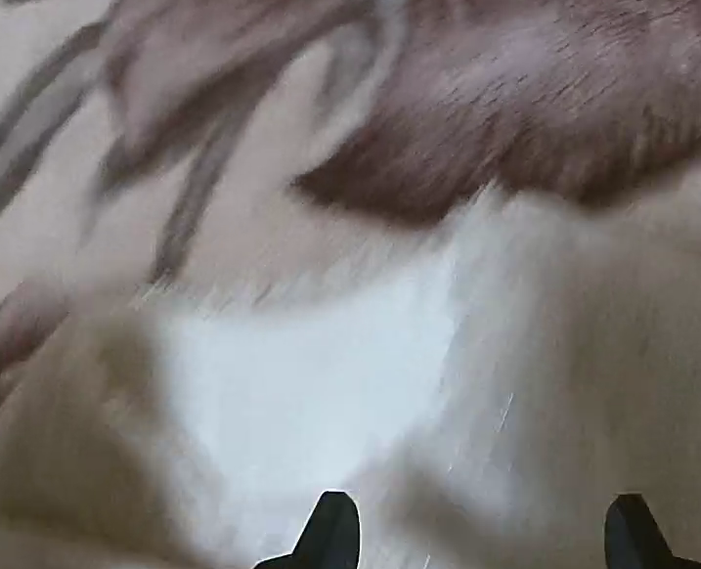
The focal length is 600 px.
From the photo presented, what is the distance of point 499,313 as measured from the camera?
0.160 meters

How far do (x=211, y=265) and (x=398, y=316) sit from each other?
0.288 ft

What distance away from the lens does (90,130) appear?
0.297 m

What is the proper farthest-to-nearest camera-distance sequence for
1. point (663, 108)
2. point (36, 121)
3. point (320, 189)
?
point (36, 121), point (320, 189), point (663, 108)

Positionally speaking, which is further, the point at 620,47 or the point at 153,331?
the point at 153,331

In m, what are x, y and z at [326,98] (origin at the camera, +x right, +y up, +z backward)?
(-0.011, 0.067, -0.211)

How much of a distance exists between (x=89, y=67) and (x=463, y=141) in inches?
9.58

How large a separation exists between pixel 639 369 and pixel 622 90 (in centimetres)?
8.0

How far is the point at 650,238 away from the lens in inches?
5.69

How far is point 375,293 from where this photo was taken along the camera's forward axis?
0.185 m

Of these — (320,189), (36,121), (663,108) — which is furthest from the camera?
(36,121)

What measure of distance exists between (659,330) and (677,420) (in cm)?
2.4

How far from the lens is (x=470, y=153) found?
177 mm

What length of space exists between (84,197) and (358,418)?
0.202m

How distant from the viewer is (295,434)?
18.6 centimetres

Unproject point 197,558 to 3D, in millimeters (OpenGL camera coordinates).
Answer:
(-57, -91, -188)

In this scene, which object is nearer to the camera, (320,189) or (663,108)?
(663,108)

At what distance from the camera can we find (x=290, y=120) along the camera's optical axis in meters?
0.219

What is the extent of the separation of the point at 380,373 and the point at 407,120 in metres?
0.082

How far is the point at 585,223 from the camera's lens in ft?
0.506

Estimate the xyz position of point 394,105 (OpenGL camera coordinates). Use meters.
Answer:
(0.013, 0.060, -0.194)

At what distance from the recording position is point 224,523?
0.621ft
